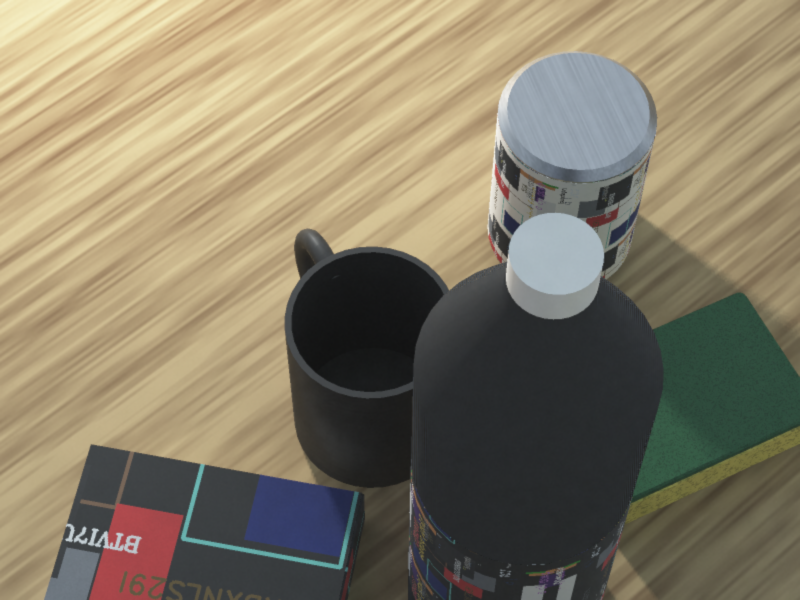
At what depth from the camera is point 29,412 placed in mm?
893

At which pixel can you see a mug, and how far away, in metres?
(356, 349), 0.906 metres

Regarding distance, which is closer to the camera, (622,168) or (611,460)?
(611,460)

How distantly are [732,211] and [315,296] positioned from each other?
0.24 meters

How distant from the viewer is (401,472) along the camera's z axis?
2.838ft

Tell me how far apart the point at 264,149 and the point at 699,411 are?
0.27m

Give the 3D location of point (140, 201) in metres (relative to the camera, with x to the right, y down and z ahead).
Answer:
(-0.135, -0.051, 0.952)

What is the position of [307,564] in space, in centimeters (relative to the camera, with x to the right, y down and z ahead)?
(-4.2, 11.9, 82.2)

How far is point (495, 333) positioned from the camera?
0.60 meters

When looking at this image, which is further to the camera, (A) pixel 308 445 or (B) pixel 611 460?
(A) pixel 308 445

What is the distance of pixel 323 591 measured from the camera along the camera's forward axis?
32.14 inches

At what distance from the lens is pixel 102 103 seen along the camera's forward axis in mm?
983

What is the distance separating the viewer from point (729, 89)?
0.99 metres

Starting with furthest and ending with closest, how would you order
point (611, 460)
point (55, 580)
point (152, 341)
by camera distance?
point (152, 341), point (55, 580), point (611, 460)

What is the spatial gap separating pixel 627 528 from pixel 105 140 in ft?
1.12

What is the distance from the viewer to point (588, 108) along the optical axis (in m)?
0.85

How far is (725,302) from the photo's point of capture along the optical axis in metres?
0.89

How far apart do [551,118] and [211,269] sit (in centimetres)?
19.9
